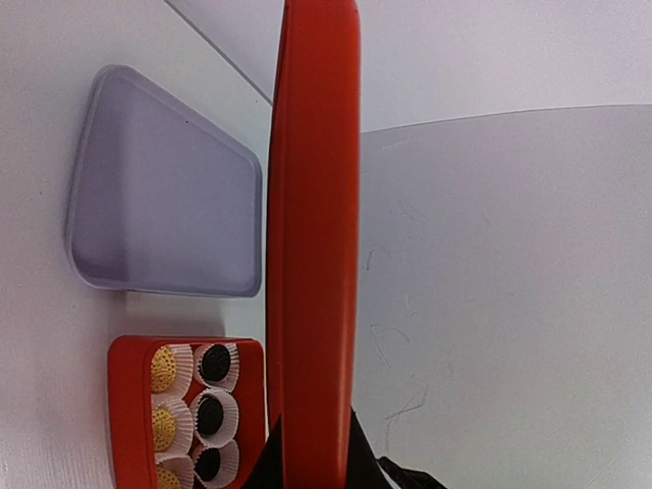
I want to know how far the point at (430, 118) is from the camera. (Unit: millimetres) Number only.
727
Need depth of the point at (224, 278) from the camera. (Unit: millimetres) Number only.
440
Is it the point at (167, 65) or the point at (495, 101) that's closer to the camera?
point at (167, 65)
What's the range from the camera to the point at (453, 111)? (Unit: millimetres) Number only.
694
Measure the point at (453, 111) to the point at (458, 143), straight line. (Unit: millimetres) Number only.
72
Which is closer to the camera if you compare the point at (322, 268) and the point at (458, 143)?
point at (322, 268)
